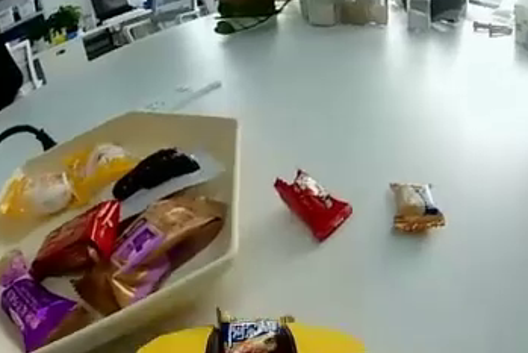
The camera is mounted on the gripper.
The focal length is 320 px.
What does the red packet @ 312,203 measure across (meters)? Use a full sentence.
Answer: For the red packet @ 312,203, the width is 0.020 meters.
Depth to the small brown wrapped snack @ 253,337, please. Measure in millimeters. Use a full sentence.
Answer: The small brown wrapped snack @ 253,337 is at a depth of 110 millimeters.
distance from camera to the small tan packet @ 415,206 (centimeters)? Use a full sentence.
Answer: From the lens, the small tan packet @ 415,206 is about 15.0 centimeters away.
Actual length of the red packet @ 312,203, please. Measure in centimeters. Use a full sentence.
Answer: The overall length of the red packet @ 312,203 works out to 3.4 centimeters.
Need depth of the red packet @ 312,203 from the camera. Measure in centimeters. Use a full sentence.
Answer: The camera sees the red packet @ 312,203 at a depth of 16.5 centimeters.
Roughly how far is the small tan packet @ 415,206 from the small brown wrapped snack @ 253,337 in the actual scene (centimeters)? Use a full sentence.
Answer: A straight line from the small tan packet @ 415,206 to the small brown wrapped snack @ 253,337 would be 10.4 centimeters long.
